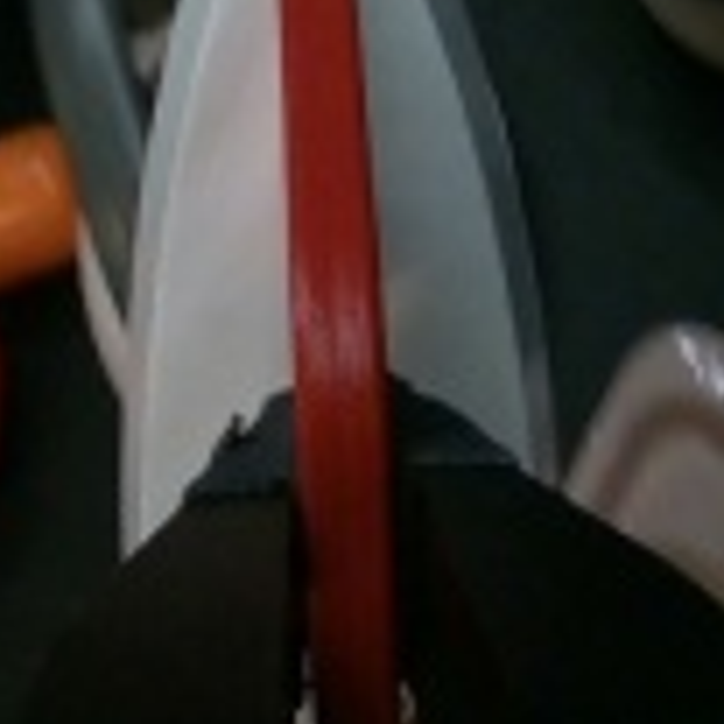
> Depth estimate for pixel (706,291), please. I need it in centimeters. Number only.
28.7
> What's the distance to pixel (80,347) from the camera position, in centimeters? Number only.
35.9
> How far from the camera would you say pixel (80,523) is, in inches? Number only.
14.0
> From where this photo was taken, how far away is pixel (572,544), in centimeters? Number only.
9.9
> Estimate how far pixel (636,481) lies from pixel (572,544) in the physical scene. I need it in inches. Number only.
7.7
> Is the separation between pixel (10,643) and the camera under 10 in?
no
